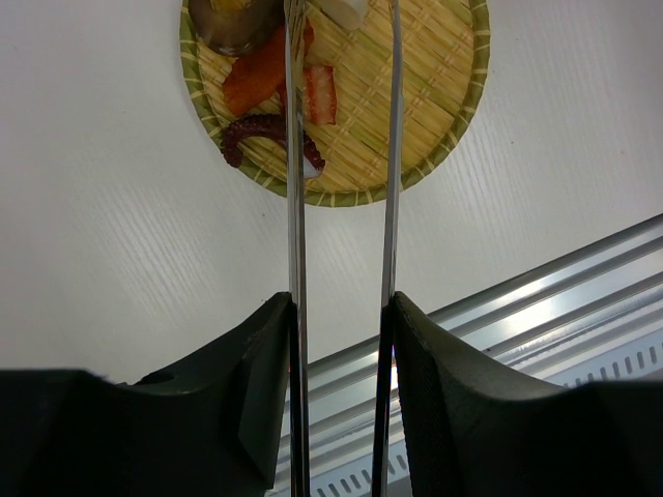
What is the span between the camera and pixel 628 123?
279 mm

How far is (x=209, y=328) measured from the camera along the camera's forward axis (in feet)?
0.981

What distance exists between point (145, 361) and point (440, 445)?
0.939 feet

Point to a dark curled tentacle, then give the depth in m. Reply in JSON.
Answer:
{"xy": [259, 133], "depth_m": 0.237}

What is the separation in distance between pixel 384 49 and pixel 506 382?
22.6 cm

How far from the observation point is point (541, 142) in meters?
0.278

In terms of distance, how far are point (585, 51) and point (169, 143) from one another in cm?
27.8

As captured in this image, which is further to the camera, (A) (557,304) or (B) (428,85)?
(A) (557,304)

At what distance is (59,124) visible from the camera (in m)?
0.250

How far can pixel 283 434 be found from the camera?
329mm

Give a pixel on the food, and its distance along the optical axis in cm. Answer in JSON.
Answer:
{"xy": [259, 78], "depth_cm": 22.1}

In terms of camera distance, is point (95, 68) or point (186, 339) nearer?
point (95, 68)

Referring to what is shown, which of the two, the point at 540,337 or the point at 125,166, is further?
the point at 540,337

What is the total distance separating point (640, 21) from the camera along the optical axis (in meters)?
0.260

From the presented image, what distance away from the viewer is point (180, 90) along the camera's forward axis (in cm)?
25.0

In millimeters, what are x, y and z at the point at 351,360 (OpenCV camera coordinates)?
(12, 87, 316)

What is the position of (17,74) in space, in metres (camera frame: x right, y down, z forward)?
(-0.191, -0.105, 0.240)

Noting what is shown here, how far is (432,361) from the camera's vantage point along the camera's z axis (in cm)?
8.4

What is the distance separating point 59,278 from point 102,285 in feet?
0.093
